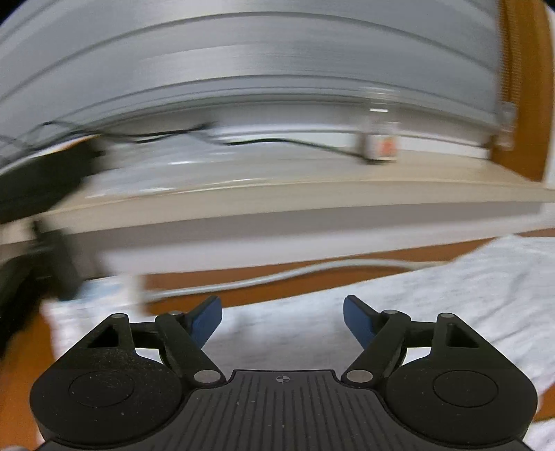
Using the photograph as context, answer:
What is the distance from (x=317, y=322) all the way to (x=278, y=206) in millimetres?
106

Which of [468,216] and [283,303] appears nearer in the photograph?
[283,303]

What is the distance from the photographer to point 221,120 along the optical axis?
0.287 m

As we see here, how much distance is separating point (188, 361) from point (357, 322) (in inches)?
3.41

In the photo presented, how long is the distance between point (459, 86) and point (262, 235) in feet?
1.186

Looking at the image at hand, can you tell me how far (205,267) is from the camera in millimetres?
286

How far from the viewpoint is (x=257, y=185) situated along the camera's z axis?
20.9 centimetres

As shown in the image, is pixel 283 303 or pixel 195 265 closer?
pixel 283 303

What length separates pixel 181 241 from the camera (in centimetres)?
26.8

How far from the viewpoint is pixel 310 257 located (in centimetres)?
30.0

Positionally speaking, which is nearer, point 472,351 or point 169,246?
point 472,351

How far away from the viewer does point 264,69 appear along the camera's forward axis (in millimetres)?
246

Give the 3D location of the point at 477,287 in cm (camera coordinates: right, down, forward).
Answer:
(22.1, 5.8, 23.2)

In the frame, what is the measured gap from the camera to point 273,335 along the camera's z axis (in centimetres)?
20.9

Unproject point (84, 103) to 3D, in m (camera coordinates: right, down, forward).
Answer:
(-0.245, -0.165, 0.219)

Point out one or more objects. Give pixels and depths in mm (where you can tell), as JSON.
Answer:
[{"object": "orange-brown table", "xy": [312, 278], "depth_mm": 275}, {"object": "light grey heathered garment", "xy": [433, 288], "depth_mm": 241}, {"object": "white cable", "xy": [277, 278]}, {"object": "beige ledge", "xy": [312, 194], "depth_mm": 220}]

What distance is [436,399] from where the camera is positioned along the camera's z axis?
4.3cm

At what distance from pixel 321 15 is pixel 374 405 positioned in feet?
1.112
